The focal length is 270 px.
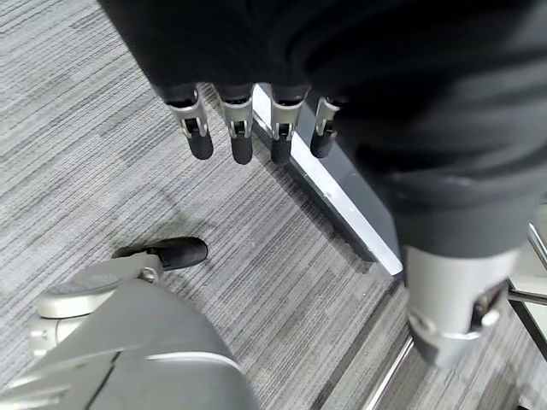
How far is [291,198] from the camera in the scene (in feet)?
2.345

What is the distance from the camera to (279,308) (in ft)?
2.261

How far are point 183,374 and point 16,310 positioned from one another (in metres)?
0.553

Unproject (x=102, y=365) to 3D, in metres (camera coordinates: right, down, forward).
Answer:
(-0.106, 0.086, 0.159)

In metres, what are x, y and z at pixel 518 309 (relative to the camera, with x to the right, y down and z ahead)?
(0.941, 0.355, 1.070)

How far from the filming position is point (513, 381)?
1046mm

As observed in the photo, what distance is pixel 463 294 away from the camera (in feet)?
0.234

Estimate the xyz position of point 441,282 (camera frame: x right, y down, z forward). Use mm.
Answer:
(43, 17, 72)

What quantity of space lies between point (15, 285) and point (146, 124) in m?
0.396

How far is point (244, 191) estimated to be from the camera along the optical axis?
0.665 meters

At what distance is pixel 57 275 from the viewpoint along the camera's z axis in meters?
0.516

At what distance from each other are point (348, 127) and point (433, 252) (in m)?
0.039

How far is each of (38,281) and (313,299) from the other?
0.597 m

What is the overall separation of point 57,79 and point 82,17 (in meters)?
0.143

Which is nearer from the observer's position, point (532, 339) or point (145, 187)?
point (145, 187)

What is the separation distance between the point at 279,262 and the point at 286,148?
55.0 centimetres

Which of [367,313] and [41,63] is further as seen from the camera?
[367,313]

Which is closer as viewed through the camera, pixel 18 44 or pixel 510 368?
pixel 18 44

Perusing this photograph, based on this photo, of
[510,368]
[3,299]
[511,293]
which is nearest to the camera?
[3,299]

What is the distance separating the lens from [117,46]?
1.867 ft

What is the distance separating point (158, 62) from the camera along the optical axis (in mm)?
66

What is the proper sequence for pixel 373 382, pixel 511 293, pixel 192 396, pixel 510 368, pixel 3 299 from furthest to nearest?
1. pixel 510 368
2. pixel 511 293
3. pixel 373 382
4. pixel 3 299
5. pixel 192 396

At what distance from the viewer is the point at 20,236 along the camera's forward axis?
1.630 feet
